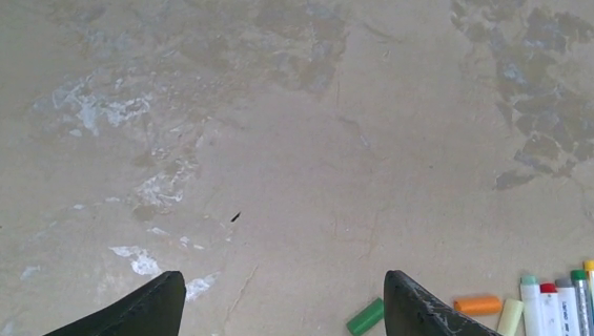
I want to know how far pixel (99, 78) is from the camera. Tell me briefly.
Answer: Its depth is about 33.5cm.
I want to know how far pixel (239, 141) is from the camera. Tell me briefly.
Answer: Its depth is about 33.2cm.
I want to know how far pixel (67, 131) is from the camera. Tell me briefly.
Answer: Its depth is about 32.3cm.
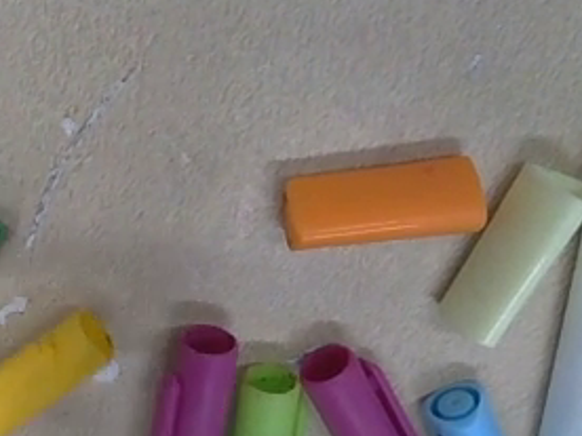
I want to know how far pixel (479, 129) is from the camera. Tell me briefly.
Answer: Its depth is about 15.8cm.
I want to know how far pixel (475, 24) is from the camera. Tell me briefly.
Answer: Its depth is about 15.0cm.
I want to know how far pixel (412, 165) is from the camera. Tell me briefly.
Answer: Its depth is about 15.4cm.
